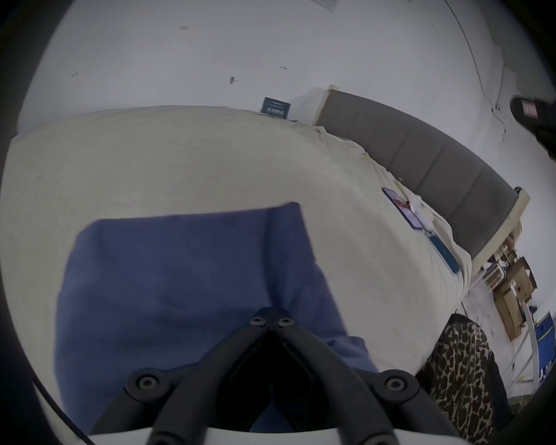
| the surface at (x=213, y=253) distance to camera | 6.3 inches |
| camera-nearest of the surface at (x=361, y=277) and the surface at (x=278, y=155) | The surface at (x=361, y=277) |
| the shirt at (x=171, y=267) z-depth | 5.3 inches |
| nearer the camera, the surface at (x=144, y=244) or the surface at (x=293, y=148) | The surface at (x=144, y=244) |
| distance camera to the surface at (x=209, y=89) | 30.3 inches |
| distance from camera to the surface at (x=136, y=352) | 3.0 inches |
